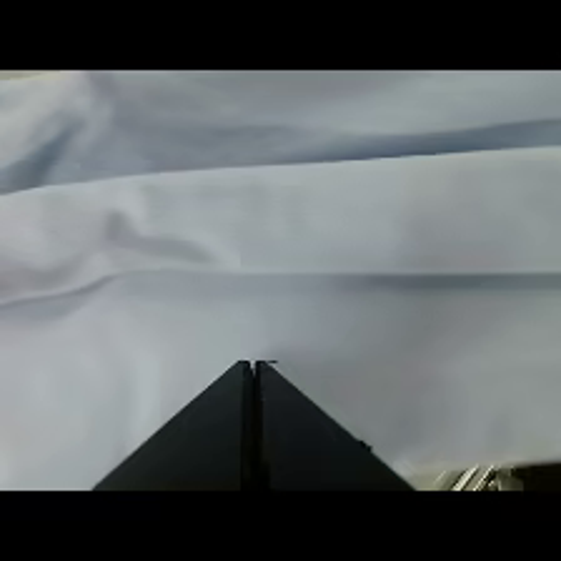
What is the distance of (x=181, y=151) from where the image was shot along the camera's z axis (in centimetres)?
26.9

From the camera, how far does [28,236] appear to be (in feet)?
0.766

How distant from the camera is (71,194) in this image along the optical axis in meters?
0.241

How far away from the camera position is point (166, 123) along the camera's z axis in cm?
26.4

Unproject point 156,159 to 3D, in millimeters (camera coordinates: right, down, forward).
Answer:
(-46, -57, 262)

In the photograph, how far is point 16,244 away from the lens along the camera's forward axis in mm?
231

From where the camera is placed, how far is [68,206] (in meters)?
0.241

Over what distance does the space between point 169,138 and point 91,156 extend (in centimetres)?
3.7

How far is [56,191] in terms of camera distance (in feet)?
0.780

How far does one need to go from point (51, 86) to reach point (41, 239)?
0.059 meters

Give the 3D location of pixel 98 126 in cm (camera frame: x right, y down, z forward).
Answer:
(-6.6, -6.7, 24.5)

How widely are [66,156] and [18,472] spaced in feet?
0.418

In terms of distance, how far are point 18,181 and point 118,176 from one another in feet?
0.132

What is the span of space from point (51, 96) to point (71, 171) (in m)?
0.029

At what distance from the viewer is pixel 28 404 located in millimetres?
241

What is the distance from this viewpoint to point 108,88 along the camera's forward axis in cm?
24.7

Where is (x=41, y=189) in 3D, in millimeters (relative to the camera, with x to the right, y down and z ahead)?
(-86, -40, 235)
